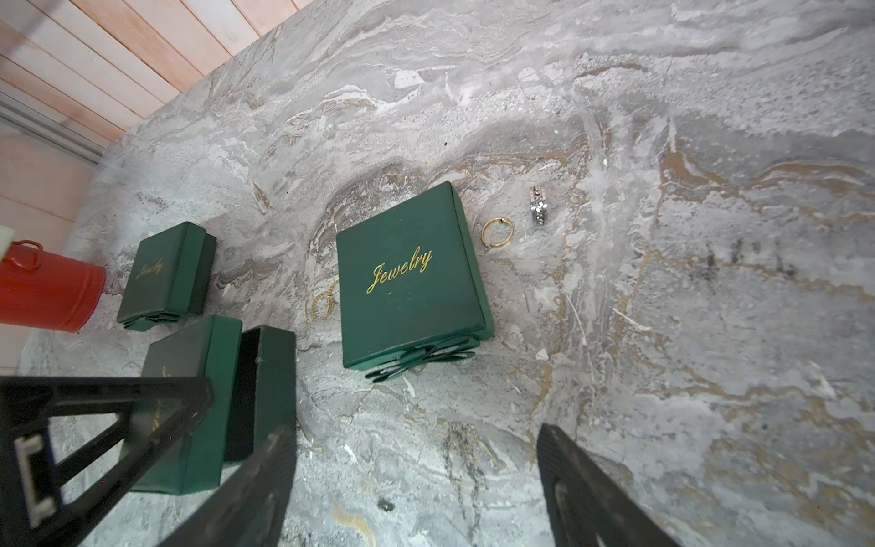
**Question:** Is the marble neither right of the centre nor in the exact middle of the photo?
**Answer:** no

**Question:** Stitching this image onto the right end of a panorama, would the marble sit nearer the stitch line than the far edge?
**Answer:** no

